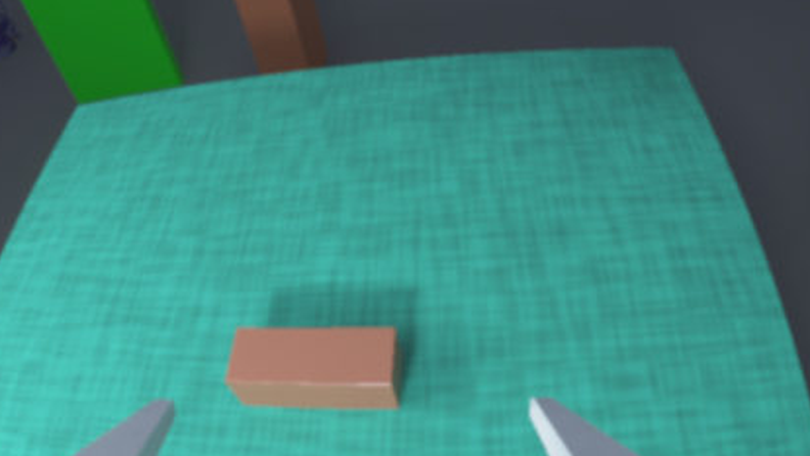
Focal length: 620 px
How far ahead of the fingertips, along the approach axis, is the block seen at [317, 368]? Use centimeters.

20.1

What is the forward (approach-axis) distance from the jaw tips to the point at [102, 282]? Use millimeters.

334

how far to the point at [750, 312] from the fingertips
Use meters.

0.346

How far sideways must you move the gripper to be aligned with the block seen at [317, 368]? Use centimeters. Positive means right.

-2.1

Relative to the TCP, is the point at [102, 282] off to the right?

no

